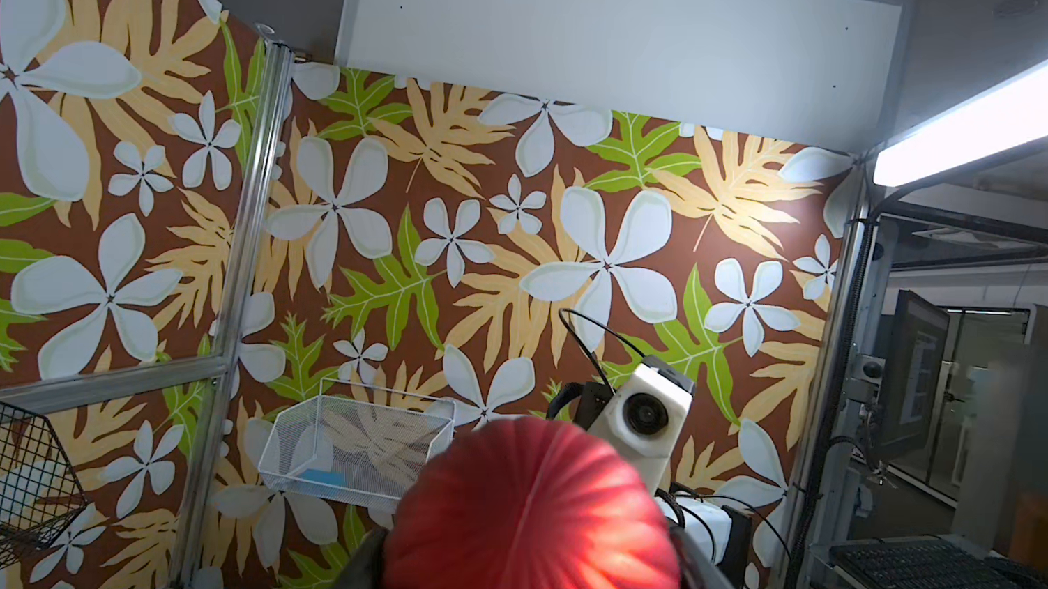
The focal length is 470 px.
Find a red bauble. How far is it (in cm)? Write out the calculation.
Location: (533, 567)
Endpoints: (384, 567), (677, 564)
Apparent size = sqrt((677 - 384)^2 + (567 - 564)^2) = 293 px
Real size ≈ 4.7 cm
Distance = focal length * real size / apparent size = 470 * 4.7 / 293 = 7.5 cm
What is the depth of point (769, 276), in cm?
74.7
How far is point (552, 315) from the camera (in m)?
0.794
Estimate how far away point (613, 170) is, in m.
0.780
